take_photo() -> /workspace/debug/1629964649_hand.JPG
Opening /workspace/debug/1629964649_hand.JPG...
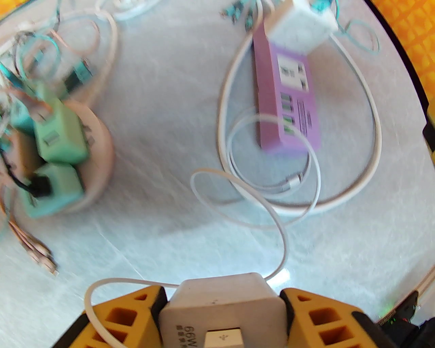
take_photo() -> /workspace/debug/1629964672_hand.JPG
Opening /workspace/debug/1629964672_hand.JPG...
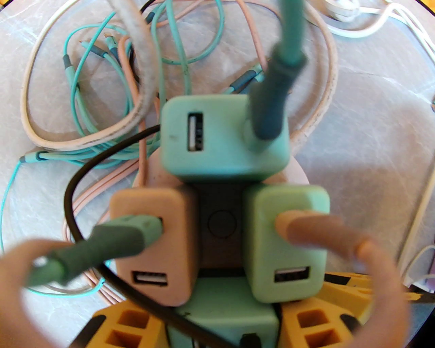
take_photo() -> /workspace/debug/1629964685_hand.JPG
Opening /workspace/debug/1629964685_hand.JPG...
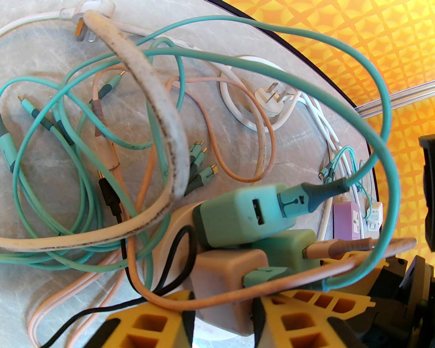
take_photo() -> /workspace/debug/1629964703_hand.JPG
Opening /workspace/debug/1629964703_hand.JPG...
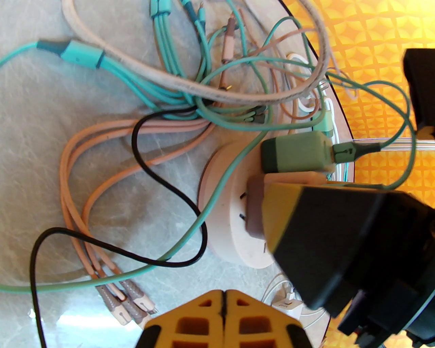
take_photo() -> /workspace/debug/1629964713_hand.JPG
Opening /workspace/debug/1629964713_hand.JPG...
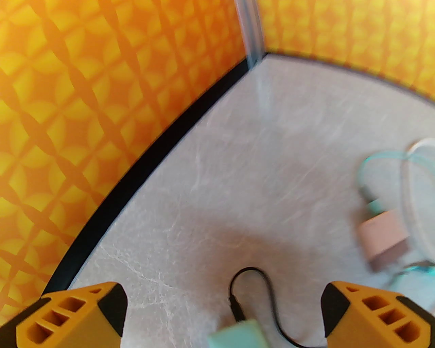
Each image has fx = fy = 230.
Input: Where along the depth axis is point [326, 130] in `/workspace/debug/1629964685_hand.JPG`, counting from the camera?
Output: 345 millimetres
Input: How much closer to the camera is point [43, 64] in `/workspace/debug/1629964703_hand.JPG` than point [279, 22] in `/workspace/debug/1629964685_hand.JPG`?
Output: 246 millimetres
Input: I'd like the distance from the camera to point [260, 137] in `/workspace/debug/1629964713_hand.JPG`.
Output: 277 millimetres
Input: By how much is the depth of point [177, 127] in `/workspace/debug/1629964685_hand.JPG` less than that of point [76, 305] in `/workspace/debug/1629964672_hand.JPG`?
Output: 74 millimetres
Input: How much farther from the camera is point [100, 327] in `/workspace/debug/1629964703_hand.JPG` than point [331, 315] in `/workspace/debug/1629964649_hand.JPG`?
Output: 35 millimetres
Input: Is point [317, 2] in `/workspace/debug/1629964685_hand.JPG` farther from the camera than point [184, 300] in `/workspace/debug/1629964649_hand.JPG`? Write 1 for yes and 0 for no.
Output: 1
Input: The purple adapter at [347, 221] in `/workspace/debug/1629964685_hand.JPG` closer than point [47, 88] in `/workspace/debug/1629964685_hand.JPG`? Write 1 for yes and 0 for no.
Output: 0
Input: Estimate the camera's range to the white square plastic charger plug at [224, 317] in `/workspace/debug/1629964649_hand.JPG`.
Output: 69 millimetres
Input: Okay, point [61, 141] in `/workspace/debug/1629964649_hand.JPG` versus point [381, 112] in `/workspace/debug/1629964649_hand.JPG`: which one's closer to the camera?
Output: Point [61, 141] in `/workspace/debug/1629964649_hand.JPG`
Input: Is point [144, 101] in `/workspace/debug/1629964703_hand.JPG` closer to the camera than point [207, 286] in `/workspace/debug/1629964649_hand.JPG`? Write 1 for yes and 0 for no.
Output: 0
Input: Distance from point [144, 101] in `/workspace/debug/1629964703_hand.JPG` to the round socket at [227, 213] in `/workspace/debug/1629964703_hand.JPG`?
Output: 82 millimetres
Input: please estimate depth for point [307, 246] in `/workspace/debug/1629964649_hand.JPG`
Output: 219 millimetres
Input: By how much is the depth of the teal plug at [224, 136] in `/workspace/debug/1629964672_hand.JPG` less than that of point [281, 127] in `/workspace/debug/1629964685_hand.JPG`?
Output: 197 millimetres
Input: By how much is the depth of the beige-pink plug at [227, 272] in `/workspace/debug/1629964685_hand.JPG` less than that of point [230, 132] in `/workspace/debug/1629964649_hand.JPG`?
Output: 126 millimetres
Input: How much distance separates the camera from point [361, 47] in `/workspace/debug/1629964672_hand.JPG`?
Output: 139 millimetres
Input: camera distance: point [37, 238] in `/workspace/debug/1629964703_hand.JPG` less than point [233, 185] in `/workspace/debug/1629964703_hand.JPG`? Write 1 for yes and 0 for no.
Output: 1
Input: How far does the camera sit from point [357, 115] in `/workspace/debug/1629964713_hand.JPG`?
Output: 263 millimetres
